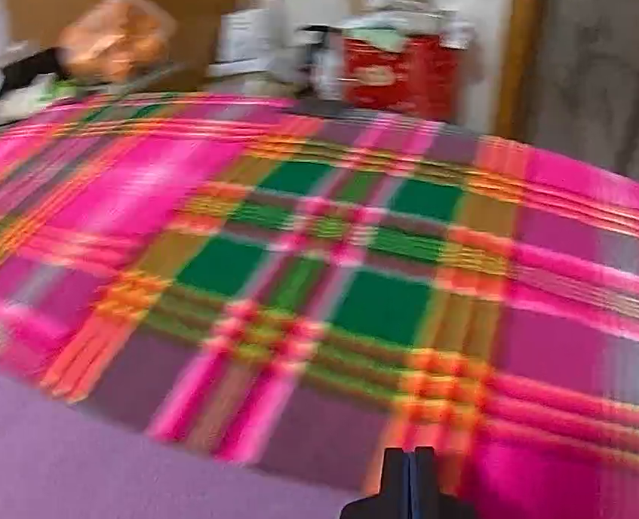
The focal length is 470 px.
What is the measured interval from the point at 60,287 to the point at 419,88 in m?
1.12

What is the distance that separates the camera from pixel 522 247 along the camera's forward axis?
0.21 m

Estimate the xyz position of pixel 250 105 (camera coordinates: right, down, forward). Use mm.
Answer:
(-61, -131, 376)

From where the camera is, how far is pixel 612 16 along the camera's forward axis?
1.13 m

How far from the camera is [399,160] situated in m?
0.28

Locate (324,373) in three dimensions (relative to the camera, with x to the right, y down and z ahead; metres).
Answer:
(0.001, 0.040, 0.163)

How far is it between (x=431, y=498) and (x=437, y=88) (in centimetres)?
125.5

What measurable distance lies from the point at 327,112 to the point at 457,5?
112.7 cm

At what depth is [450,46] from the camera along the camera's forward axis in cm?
112.3

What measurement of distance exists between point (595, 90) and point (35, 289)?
1638mm

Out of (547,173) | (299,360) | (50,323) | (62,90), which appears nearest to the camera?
(299,360)

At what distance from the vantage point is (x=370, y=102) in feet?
4.09

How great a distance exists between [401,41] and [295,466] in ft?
3.80

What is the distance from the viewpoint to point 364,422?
5.73 inches

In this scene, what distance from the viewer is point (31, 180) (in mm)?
333

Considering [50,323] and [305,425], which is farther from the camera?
[50,323]

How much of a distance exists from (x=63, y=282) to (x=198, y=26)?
4.855 ft

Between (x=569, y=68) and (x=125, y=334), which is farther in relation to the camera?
(x=569, y=68)

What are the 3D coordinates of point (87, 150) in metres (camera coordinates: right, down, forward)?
(-0.200, -0.099, 0.355)

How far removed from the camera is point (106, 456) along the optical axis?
0.14 metres

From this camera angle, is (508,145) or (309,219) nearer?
(309,219)

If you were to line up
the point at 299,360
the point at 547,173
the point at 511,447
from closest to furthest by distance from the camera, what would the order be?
1. the point at 511,447
2. the point at 299,360
3. the point at 547,173

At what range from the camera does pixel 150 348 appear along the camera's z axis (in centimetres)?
18.0
